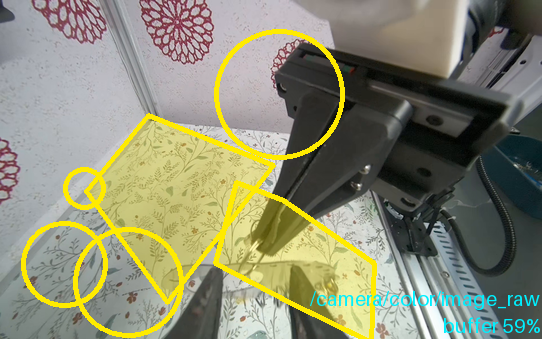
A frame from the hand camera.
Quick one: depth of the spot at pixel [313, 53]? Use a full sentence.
Judging by eye, the spot at pixel [313, 53] is 11.1 centimetres from the camera.

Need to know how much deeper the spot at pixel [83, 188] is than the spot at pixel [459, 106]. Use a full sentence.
Along the viewing axis, the spot at pixel [83, 188] lies beyond the spot at pixel [459, 106] by 41.7 centimetres.

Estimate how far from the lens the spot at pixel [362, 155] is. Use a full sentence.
Looking through the camera, the spot at pixel [362, 155] is about 8.2 centimetres away.

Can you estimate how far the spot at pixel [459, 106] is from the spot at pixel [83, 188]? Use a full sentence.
The straight-line distance between the spot at pixel [83, 188] and the spot at pixel [459, 106] is 67.6 centimetres.

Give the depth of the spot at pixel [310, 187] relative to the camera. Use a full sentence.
From where the picture was taken, the spot at pixel [310, 187] is about 9.1 centimetres away.

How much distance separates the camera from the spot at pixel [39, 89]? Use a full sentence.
In this image, the depth of the spot at pixel [39, 89] is roughly 40.4 centimetres.

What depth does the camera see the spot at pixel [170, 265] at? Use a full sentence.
The spot at pixel [170, 265] has a depth from the camera of 36.4 centimetres.

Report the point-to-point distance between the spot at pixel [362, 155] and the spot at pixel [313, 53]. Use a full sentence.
In the real scene, the spot at pixel [362, 155] and the spot at pixel [313, 53] are separated by 6.6 centimetres, point to point.

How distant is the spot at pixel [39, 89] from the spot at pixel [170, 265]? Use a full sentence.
Between the spot at pixel [170, 265] and the spot at pixel [39, 89], the distance is 44.7 centimetres.

